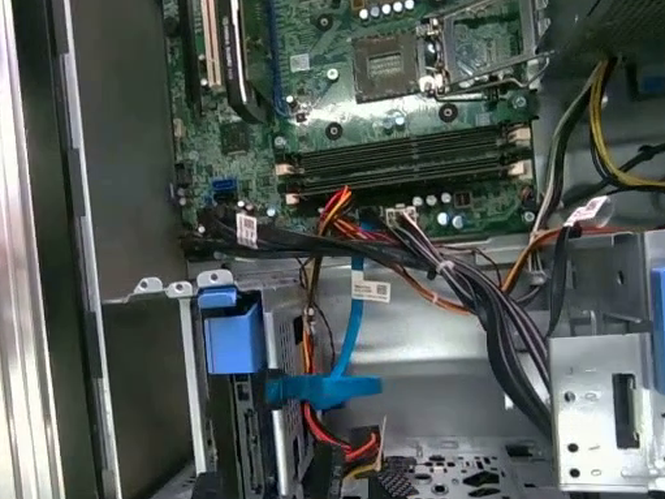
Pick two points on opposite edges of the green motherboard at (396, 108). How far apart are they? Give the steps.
Actual span: about 25.1 cm
Edges: (172, 108), (536, 108)
Span in pixels = 536 - 172 = 364 px
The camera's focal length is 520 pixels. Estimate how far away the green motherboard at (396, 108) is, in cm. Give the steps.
Depth = focal length * actual span / span in pixels = 520 * 25.1 / 364 = 35.9 cm
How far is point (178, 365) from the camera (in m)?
0.375
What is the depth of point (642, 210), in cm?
31.5
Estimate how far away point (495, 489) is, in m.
0.298
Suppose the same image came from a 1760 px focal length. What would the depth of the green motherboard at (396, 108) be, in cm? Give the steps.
Depth = focal length * actual span / span in pixels = 1760 * 25.1 / 364 = 121.4 cm
